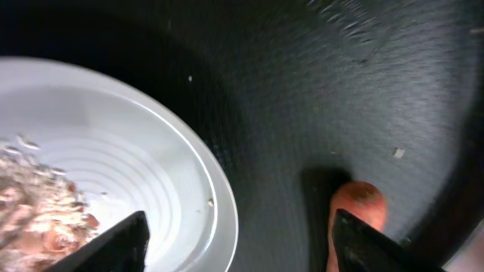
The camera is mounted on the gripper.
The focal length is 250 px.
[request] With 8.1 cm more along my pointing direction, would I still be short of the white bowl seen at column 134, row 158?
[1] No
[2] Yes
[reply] [1]
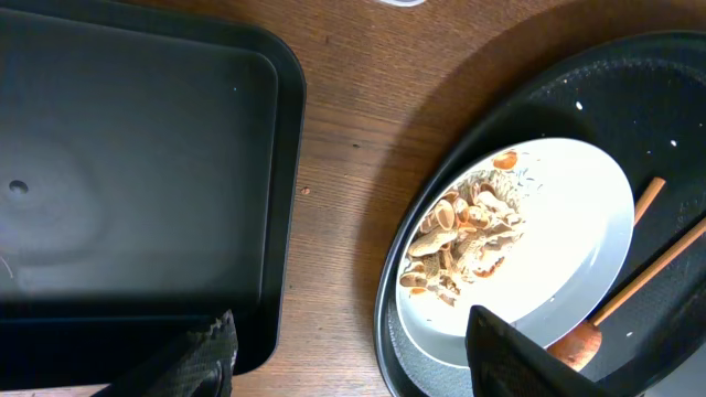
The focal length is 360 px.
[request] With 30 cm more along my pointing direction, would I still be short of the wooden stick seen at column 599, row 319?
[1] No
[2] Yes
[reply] [1]
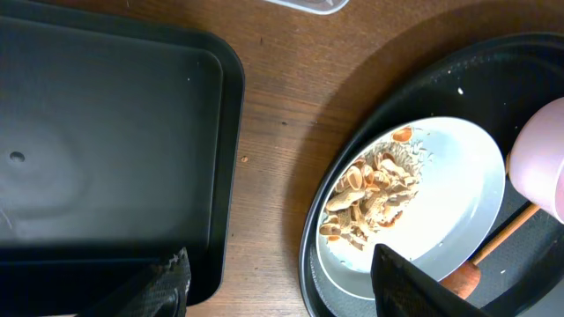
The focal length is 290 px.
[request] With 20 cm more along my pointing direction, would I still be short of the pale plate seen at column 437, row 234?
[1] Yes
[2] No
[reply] [2]
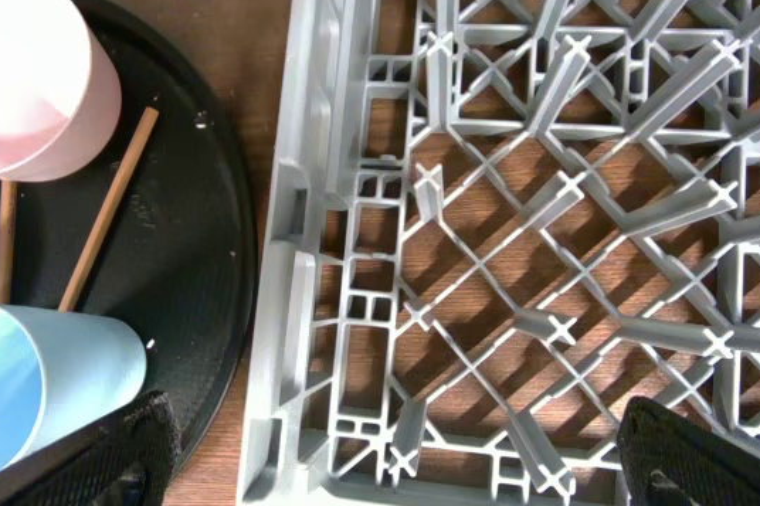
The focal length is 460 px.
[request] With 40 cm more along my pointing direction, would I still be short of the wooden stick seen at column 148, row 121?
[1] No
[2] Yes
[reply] [1]
